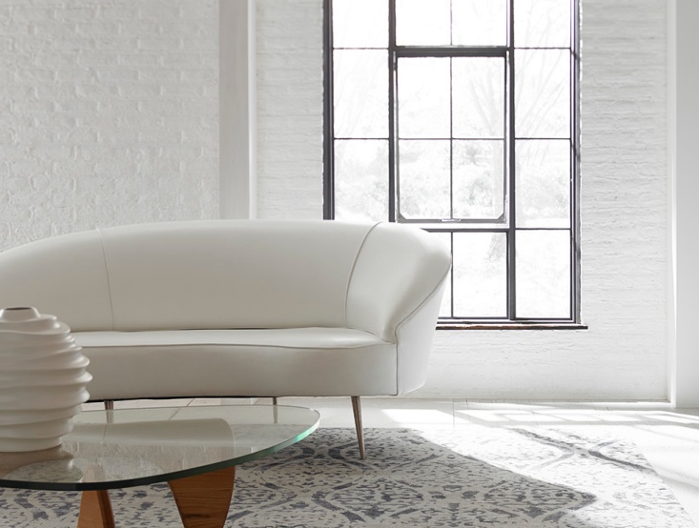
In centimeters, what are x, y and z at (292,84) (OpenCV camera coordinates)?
(-30, -94, 542)

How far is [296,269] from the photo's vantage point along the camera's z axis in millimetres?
4200

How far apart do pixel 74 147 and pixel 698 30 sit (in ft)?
10.6

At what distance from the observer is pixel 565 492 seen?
3.22m

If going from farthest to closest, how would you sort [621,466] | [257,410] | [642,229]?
[642,229] → [621,466] → [257,410]

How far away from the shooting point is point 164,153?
215 inches

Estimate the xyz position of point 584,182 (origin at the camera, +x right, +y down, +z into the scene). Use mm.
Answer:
(1228, -427, 5294)

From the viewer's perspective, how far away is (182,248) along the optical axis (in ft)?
13.9

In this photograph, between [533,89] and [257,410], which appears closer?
[257,410]

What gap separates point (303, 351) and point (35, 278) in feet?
4.15

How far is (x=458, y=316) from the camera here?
5516 mm

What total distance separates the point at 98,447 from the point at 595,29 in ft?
12.7

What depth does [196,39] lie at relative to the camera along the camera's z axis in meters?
5.47

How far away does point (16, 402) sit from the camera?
227cm

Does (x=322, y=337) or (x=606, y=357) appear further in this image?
(x=606, y=357)

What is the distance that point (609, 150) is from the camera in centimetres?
528

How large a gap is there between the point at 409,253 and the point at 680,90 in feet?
6.41

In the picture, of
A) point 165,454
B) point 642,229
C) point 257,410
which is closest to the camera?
point 165,454

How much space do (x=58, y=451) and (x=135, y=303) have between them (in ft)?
6.19

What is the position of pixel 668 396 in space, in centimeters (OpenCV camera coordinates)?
(168, 69, 525)

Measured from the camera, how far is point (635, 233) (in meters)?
5.28

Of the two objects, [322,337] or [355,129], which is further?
[355,129]

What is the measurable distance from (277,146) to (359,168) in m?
0.46
